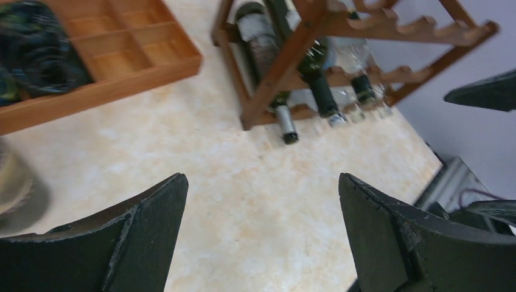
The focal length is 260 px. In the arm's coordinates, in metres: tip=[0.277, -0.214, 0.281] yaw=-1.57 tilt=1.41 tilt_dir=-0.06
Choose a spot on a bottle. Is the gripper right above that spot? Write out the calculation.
Bottle: pixel (257, 42)
Going straight down, the gripper lands at: (195, 251)
Error right in the image ≈ 0.054 m
Error up in the image ≈ 0.354 m
Image right, in the arm's axes = (cos(yaw), sin(yaw)) = (cos(-1.57), sin(-1.57)) = (0.001, -1.000)
Image up, in the arm's axes = (-sin(yaw), cos(yaw)) = (1.000, 0.001)
Move = error right × image right + error up × image up = 0.054 × (0.001, -1.000) + 0.354 × (1.000, 0.001) = (0.354, -0.054) m
Goal = tip + move = (0.277, -0.214) + (0.354, -0.054) = (0.631, -0.268) m
Distance to move = √(0.354² + (-0.054)²) = 0.358 m
Lined up (within 0.02 m)? 0.358 ≥ 0.02, so no
